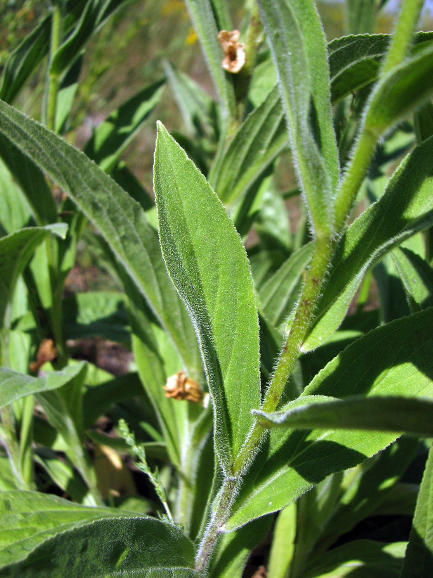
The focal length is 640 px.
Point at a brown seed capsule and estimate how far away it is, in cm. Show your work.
Pixel: (231, 50)
Edge pixels: (227, 30), (235, 72)
Apparent span = √((235 − 227)² + (72 − 30)²) = 43 px
Real span ≈ 1.3 cm
Distance from the camera = focal length × real span / apparent span = 640 × 1.3 / 43 = 19.3 cm
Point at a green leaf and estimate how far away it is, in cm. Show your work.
Pixel: (212, 288)
Edge pixels: (160, 124), (229, 467)
Apparent span = √((229 − 160)² + (467 − 124)²) = 350 px
Real span ≈ 8.0 cm
Distance from the camera = focal length × real span / apparent span = 640 × 8.0 / 350 = 14.6 cm
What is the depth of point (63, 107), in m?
0.240
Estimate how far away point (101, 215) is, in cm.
18.3
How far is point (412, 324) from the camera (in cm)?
15.1
